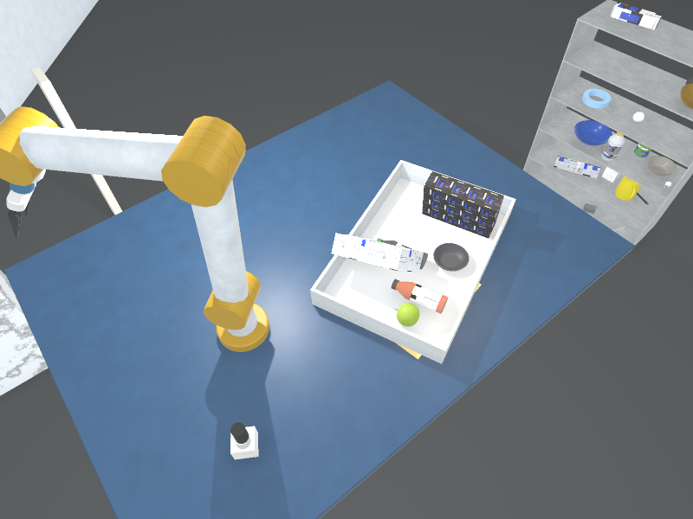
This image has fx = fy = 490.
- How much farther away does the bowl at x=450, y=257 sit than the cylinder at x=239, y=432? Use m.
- 0.45 m
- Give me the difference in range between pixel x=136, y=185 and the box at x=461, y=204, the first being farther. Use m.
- 1.24 m
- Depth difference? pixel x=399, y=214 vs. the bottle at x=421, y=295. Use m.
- 0.25 m
